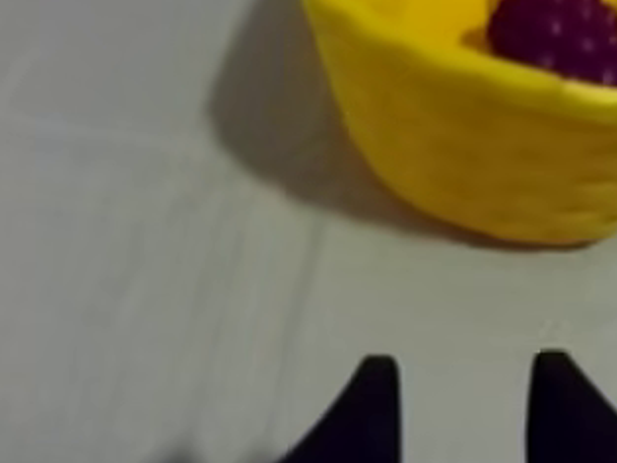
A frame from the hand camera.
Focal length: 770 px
[request] What is the depth value of the basket near <552, 154> in millimeters? Tell me briefly.
[reply] 251 millimetres, roughly.
[request] What is the depth value of the dark red grapes near <570, 24> in millimeters? Tell me briefly.
[reply] 327 millimetres, roughly.
[request] What is the depth value of point <334, 30> in millimeters? Tell me briefly.
[reply] 251 millimetres, roughly.
[request] What is the depth value of point <209, 140> in millimeters? Tell me briefly.
[reply] 357 millimetres, roughly.
[request] What is the depth value of point <395, 221> in millimeters? Tell me briefly.
[reply] 331 millimetres, roughly.
